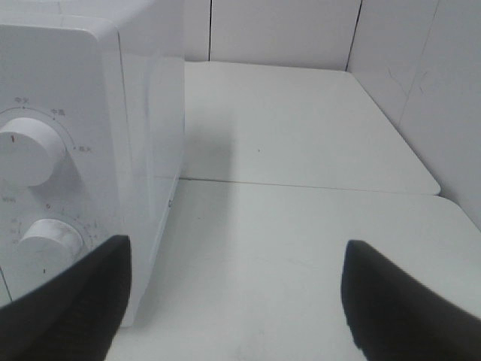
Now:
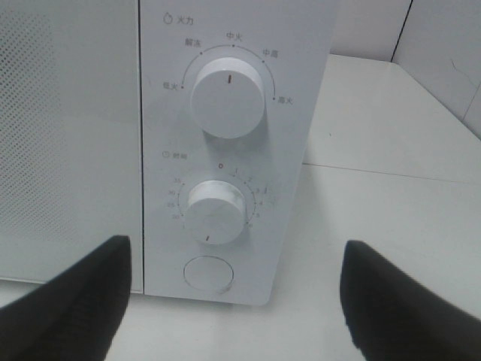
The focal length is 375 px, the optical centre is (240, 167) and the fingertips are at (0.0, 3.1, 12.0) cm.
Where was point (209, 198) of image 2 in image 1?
[32, 237]
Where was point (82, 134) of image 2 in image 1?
out of view
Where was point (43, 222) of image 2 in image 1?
out of view
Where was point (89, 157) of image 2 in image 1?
out of view
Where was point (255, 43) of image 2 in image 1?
[42, 105]
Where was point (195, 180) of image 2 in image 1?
[29, 219]
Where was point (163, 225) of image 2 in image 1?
[15, 259]
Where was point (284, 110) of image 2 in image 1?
[87, 157]
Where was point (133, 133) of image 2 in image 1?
out of view
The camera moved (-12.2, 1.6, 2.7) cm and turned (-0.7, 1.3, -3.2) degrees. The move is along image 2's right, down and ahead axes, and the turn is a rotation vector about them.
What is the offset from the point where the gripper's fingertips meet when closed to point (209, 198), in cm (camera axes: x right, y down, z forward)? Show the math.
In image 1: (32, 237)
Lens distortion: small
With the camera's turn undone = (32, 237) rotated by (0.7, -1.3, 3.2) degrees = (18, 221)
Shift in x = 18 − 209 = -191 px
Pixels from centre = 18 − 240 = -222 px
Depth = (focal length × move right − pixels from centre × move ahead) / shift = (375 × (-12.2) − (-222) × 2.7) / (-191) = (-4575 − (-599.4)) / (-191) = -3975.6 / (-191) = 20.8 cm
Right of the camera = (x − centre x) × depth / focal length = (209 − 240) × 20.8 / 375 = -1.7 cm
Down from the camera = (y − centre y) × depth / focal length = (198 − 167) × 20.8 / 375 = 1.7 cm
Offset = (right, down, depth) − fingertips = (-1.7, 1.7, 20.8) − (0.0, 3.1, 12.0) = (-1.7, -1.4, 8.8) cm
Would the fingertips close on that exact spot? no
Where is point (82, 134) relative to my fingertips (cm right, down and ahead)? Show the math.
In image 1: out of view, so can't triangulate
Depth by eye ≈ 21.5 cm
Right of the camera = (x − centre x) × depth / focal length = (82 − 240) × 21.5 / 375 = -9.1 cm
Down from the camera = (y − centre y) × depth / focal length = (134 − 167) × 21.5 / 375 = -1.9 cm
Offset = (right, down, depth) − fingertips = (-9.1, -1.9, 21.5) − (0.0, 3.1, 12.0) = (-9.1, -5.0, 9.5) cm
Would the fingertips close on that exact spot? no
